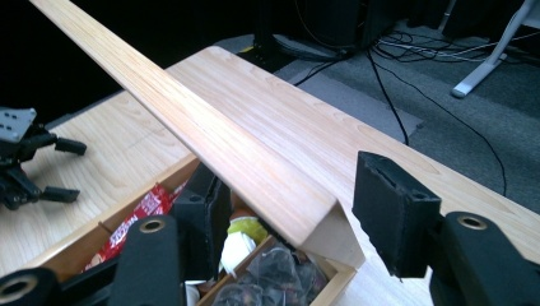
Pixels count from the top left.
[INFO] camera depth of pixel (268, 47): 1.683m.
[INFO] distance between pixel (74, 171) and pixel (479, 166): 1.381m.
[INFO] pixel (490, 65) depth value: 1.492m.
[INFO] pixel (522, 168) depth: 1.126m.
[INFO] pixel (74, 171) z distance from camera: 0.435m.
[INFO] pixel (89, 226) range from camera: 0.288m.
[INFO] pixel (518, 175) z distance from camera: 1.108m.
